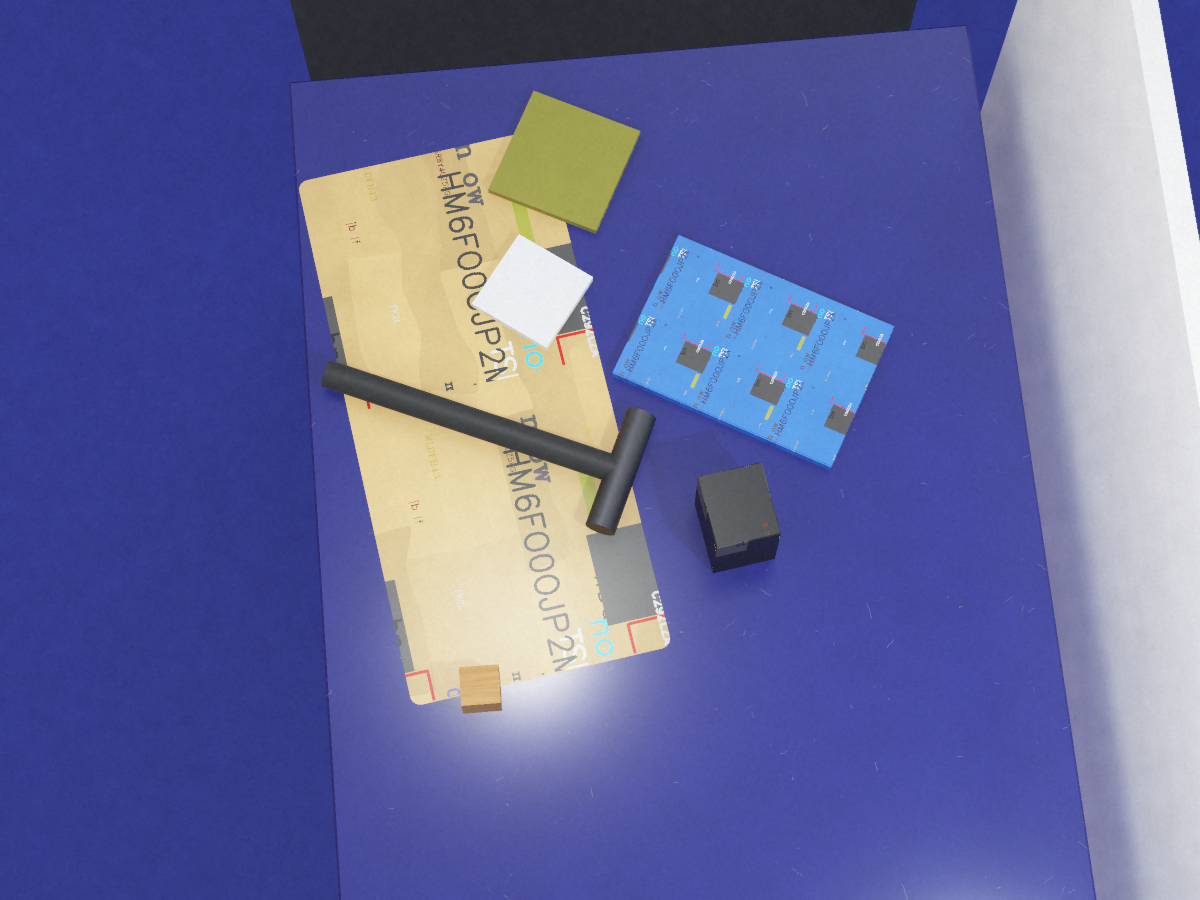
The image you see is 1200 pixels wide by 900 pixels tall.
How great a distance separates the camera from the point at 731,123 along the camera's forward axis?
2324 millimetres

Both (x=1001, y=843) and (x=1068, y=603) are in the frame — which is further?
(x=1068, y=603)

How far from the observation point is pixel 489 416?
2218mm

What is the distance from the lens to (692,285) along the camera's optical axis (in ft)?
7.437

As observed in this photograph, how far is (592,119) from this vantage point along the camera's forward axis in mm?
2317

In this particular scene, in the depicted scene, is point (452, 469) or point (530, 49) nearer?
point (452, 469)

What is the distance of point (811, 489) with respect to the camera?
2.223 meters

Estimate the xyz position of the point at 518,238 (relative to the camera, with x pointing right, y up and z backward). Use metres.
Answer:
(-0.073, 0.189, -2.283)

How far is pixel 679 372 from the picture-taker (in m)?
2.243

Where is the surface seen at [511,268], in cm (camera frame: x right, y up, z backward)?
(-7.9, 16.1, -227.4)

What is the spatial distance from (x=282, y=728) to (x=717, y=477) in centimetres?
103.9

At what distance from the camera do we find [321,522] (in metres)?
2.215

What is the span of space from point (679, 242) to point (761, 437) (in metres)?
0.195

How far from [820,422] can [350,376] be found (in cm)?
41.1

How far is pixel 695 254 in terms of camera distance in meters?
2.275

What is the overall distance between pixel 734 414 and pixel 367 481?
0.325 metres

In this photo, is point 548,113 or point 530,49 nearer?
point 548,113
